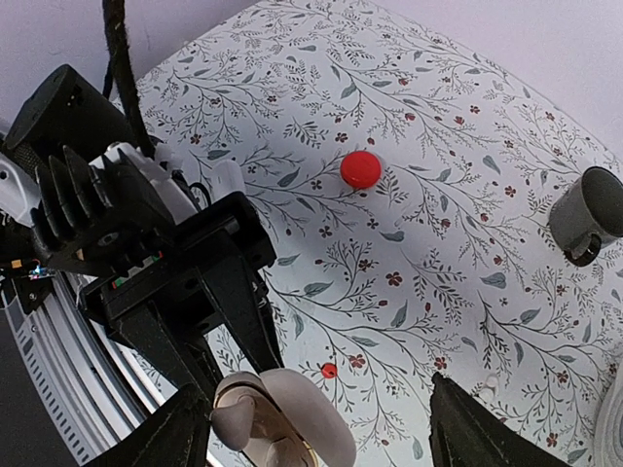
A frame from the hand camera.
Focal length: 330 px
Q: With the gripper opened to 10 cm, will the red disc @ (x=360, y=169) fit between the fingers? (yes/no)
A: yes
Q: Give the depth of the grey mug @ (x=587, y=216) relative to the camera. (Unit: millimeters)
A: roughly 271 mm
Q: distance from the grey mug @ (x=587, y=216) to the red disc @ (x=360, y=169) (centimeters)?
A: roughly 26.9 cm
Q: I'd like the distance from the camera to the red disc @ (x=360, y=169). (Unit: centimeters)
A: roughly 38.3 cm
